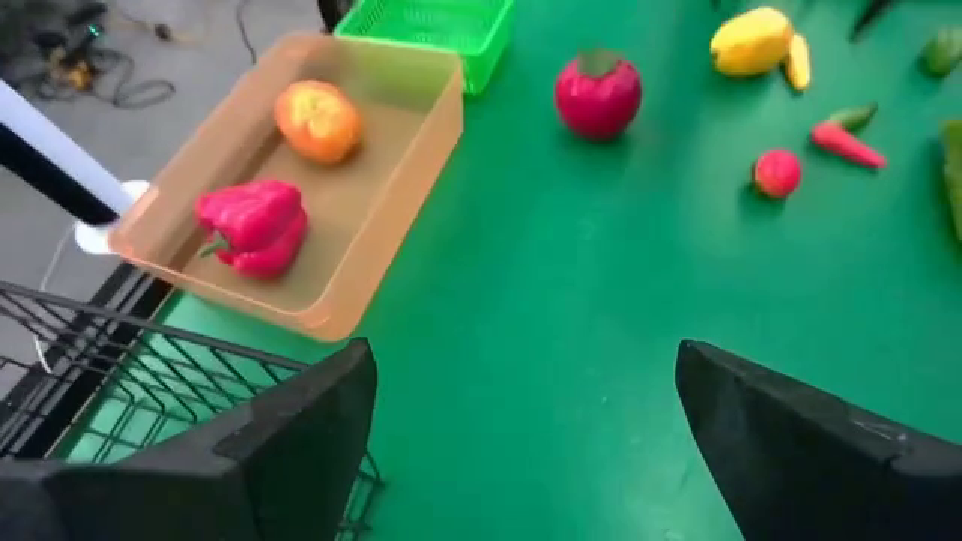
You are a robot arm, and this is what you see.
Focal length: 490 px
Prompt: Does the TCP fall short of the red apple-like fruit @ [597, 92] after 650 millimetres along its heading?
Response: No.

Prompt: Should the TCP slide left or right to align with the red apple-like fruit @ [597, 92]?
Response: Right.

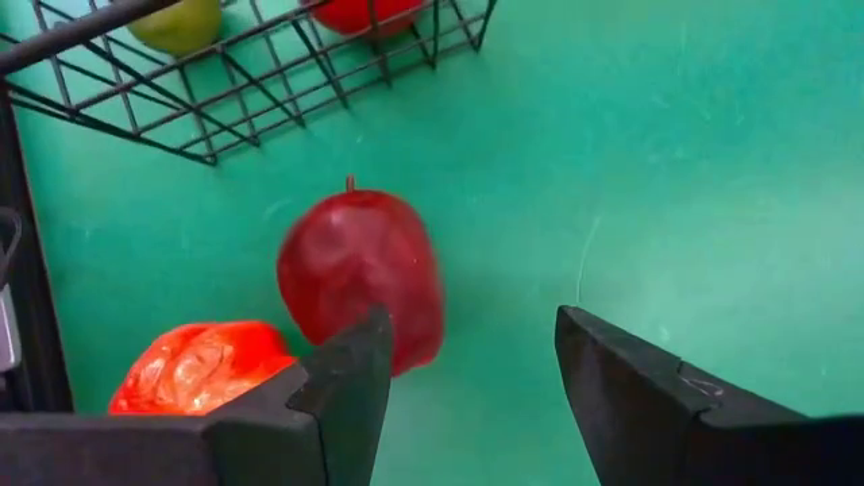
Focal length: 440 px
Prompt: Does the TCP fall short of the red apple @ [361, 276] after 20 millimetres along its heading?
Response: Yes.

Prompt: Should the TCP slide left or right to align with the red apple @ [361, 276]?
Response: Left.

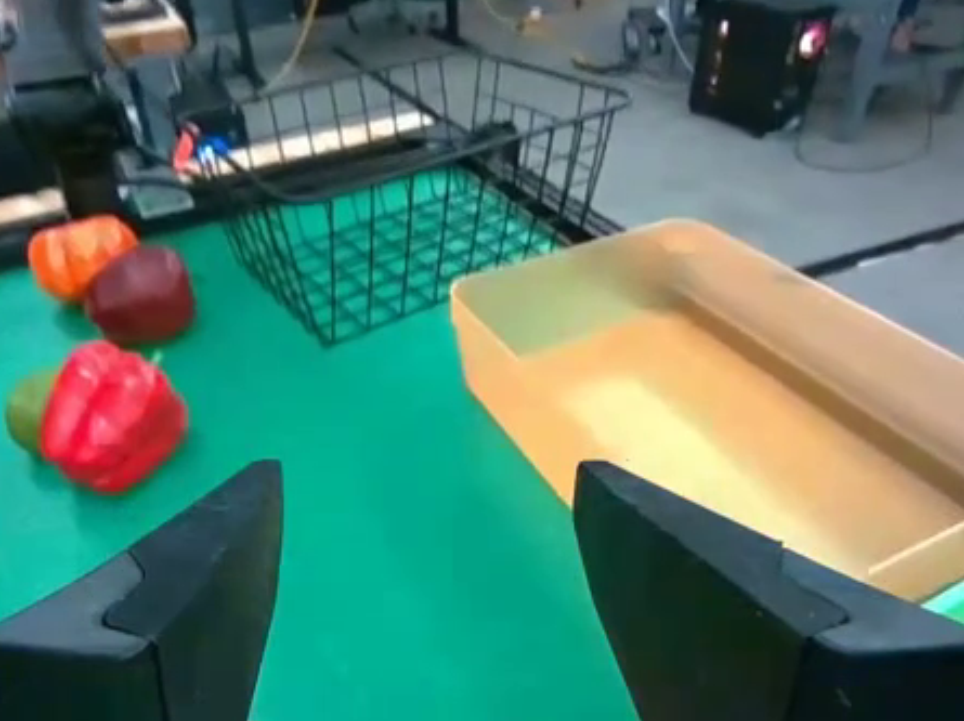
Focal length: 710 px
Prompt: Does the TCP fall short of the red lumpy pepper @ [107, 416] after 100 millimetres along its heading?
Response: Yes.

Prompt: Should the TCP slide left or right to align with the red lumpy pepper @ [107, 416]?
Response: Left.

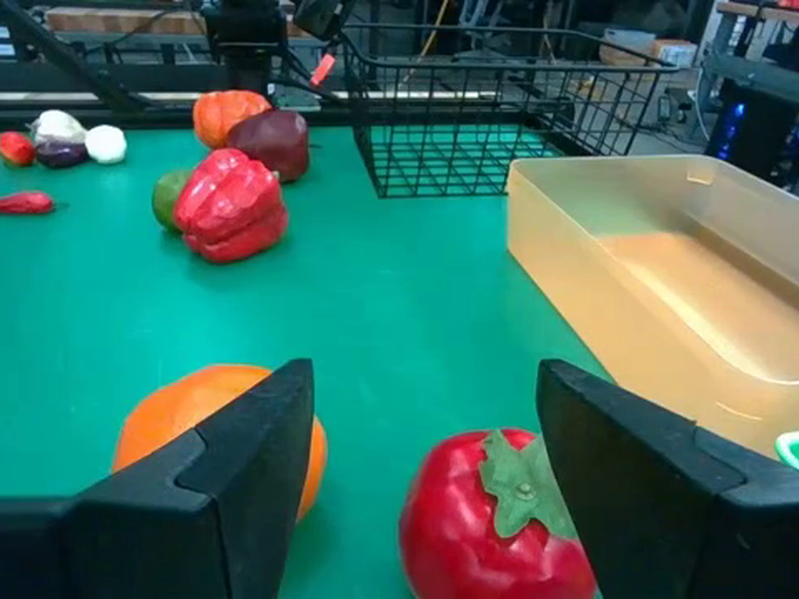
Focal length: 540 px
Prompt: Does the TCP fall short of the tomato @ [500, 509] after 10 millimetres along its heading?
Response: Yes.

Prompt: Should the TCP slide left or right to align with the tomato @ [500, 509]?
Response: Right.

